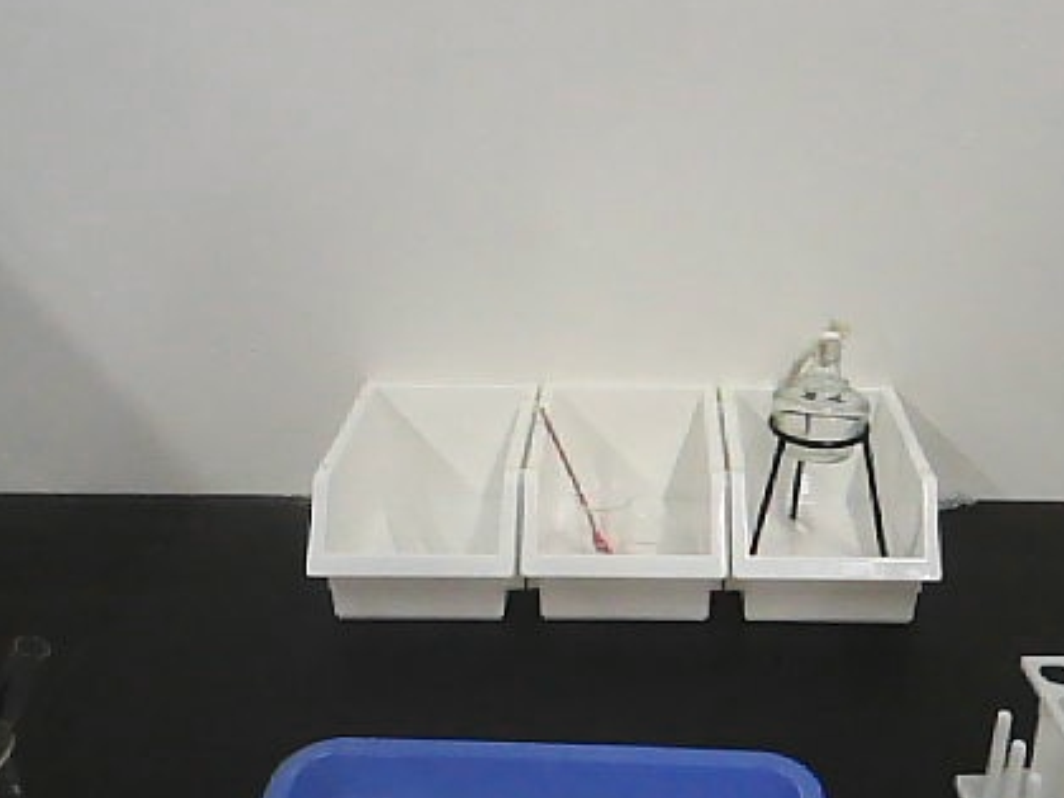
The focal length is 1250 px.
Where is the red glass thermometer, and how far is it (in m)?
(601, 540), 1.039 m
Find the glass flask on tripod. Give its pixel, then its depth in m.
(822, 414), 1.005 m
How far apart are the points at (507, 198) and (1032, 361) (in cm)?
47.5
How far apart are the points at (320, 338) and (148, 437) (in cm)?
19.8
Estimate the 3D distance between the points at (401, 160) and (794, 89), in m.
0.325
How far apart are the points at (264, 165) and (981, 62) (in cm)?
58.9
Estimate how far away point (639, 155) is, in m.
1.022
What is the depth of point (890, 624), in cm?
94.7
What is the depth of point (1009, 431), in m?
1.114
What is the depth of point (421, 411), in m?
1.102
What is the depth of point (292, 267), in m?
1.063
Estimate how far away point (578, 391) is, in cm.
110.1
